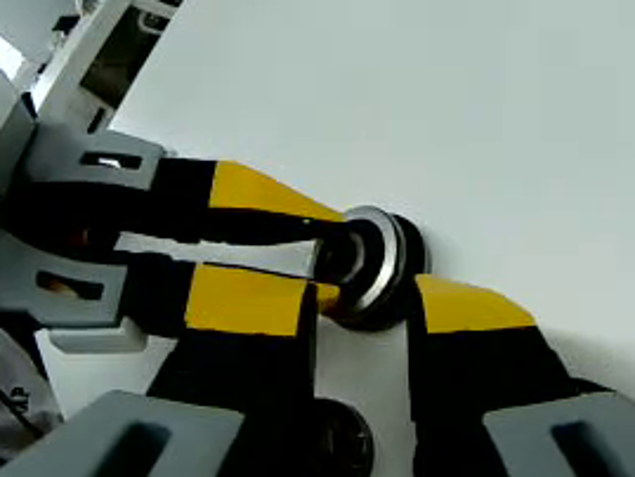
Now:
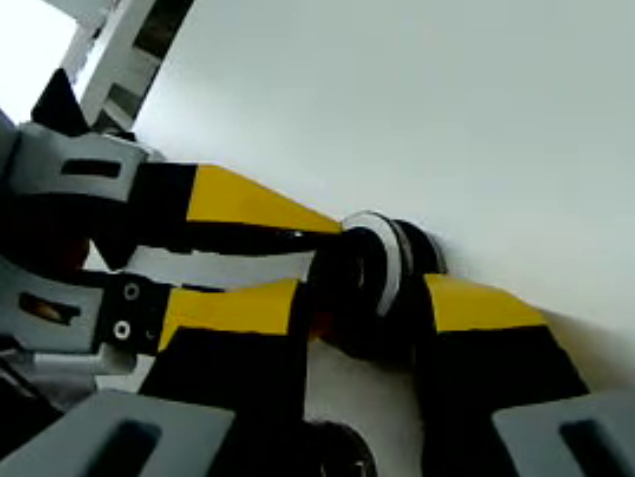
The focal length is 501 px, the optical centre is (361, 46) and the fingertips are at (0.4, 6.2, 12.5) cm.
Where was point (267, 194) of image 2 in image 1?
[280, 187]
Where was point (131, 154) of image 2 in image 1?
[150, 149]
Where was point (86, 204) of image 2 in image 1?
[106, 191]
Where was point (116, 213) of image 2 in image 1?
[137, 201]
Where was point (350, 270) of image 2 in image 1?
[350, 254]
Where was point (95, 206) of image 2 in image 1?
[116, 194]
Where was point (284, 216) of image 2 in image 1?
[295, 205]
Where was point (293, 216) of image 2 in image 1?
[303, 206]
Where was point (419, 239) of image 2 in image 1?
[413, 233]
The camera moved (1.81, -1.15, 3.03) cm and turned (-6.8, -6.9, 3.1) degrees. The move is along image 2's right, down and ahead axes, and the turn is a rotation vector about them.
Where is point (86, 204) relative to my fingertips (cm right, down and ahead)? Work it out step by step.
In image 1: (106, 191)
Lens distortion: large, but it mostly cancels out here
Without the rotation = (106, 191) rotated by (6.8, 6.9, -3.1) degrees = (189, 134)
Shift in x = 189 - 86 = 103 px
Pixels from centre = 189 - 361 = -172 px
Depth = (focal length * move right - pixels from centre * move ahead) / shift = (501 * 1.81 - (-172) * 3.03) / 103 = (906.81 - (-521.16)) / 103 = 1427.97 / 103 = 13.9 cm
Right of the camera ~ -8.9 cm
Down from the camera ~ 5.1 cm
From the fingertips = (right, down, depth) - fingertips = (-8.9, 5.1, 13.9) - (0.4, 6.2, 12.5) = (-9.3, -1.1, 1.4) cm
Is that point where the fingertips would close? no
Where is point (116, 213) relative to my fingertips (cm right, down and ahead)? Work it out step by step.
In image 1: (137, 201)
Lens distortion: large, but it mostly cancels out here
Without the rotation = (137, 201) rotated by (6.8, 6.9, -3.1) degrees = (218, 142)
Shift in x = 218 - 116 = 102 px
Pixels from centre = 218 - 361 = -143 px
Depth = (focal length * move right - pixels from centre * move ahead) / shift = (501 * 1.81 - (-143) * 3.03) / 102 = (906.81 - (-433.29)) / 102 = 1340.1 / 102 = 13.1 cm
Right of the camera ~ -7.3 cm
Down from the camera ~ 5.0 cm
From the fingertips = (right, down, depth) - fingertips = (-7.3, 5.0, 13.1) - (0.4, 6.2, 12.5) = (-7.7, -1.2, 0.6) cm
Is that point where the fingertips would close? no
